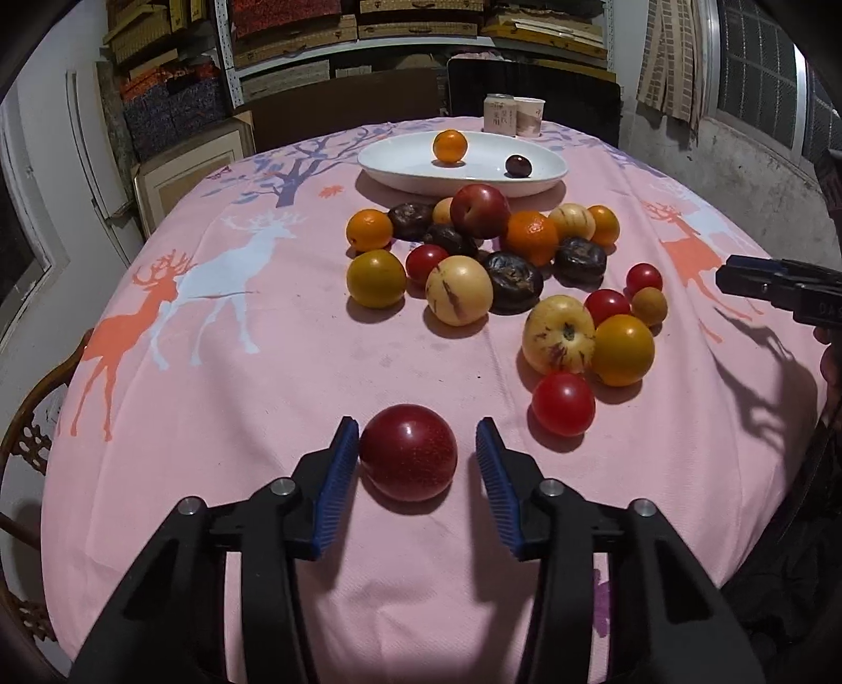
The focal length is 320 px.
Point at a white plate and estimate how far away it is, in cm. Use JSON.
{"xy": [401, 162], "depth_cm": 38.2}
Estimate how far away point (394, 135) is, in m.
0.532
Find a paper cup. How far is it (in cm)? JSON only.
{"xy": [530, 110], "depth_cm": 48.5}
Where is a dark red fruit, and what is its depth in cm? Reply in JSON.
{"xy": [408, 445], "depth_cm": 10.8}
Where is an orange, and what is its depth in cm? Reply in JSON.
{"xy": [530, 233], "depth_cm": 20.5}
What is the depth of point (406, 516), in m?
0.118
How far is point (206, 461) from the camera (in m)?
0.135
